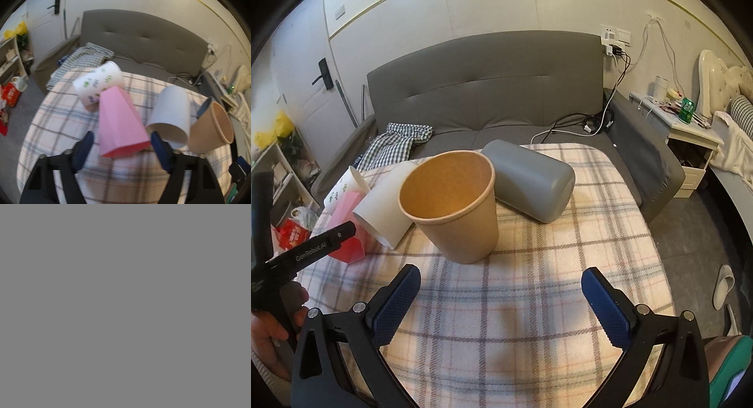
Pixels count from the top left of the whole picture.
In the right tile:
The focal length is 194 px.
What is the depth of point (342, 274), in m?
0.195
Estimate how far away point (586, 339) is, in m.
0.131
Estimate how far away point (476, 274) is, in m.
0.189
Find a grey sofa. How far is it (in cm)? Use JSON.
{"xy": [486, 94], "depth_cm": 72.5}
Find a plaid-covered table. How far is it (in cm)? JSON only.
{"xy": [533, 314], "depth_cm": 15.6}
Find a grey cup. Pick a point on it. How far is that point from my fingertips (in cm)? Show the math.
Where the fingertips would meet: at (503, 264), depth ≈ 12.9 cm
Grey cup: at (529, 181), depth ≈ 18.6 cm
Forward = object depth - fingertip depth = 18.6 - 12.9 = 5.7 cm
Right of the fingertips ≈ 2.6 cm
Down from the fingertips ≈ -6.6 cm
Straight-line distance = √(forward² + right² + down²) = √(5.7² + 2.6² + (-6.6)²) = 9.1 cm
